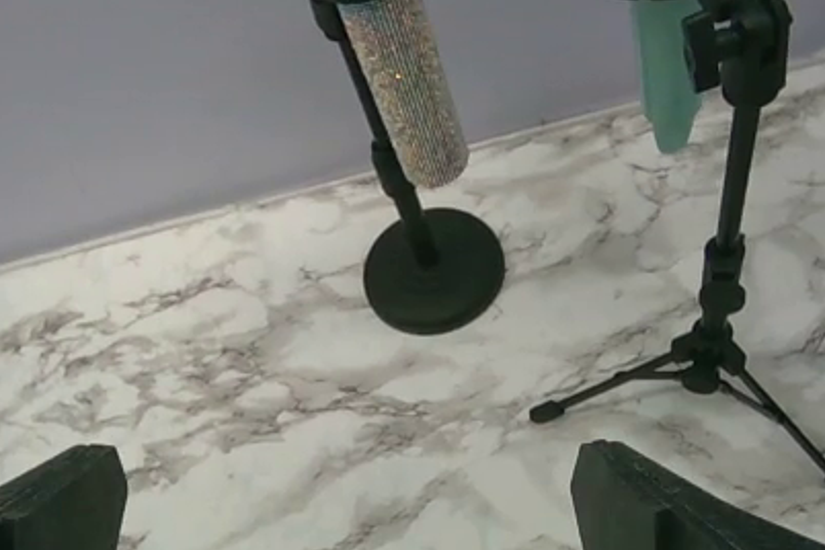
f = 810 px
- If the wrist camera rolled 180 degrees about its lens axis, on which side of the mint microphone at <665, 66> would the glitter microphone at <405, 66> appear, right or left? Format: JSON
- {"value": "right"}
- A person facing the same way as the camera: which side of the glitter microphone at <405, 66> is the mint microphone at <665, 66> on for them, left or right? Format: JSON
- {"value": "right"}
